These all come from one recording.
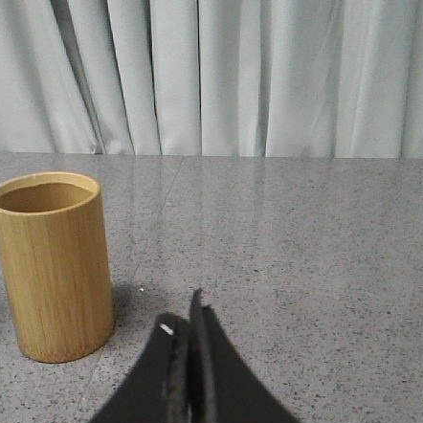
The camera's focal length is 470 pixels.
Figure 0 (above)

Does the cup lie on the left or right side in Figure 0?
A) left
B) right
A)

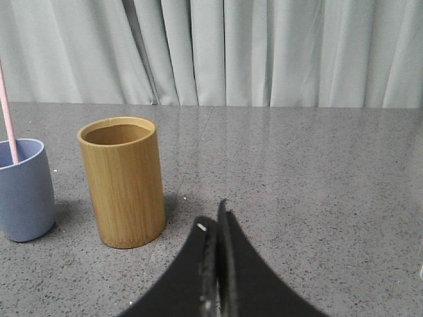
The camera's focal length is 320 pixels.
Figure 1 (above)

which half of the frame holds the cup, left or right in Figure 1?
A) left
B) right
A)

